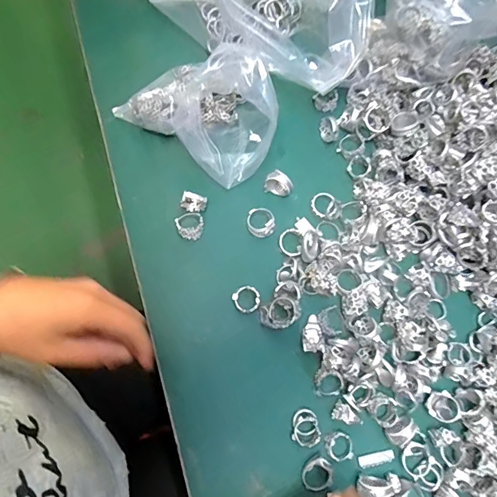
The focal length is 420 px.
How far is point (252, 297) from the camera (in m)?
0.349
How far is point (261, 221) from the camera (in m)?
0.361
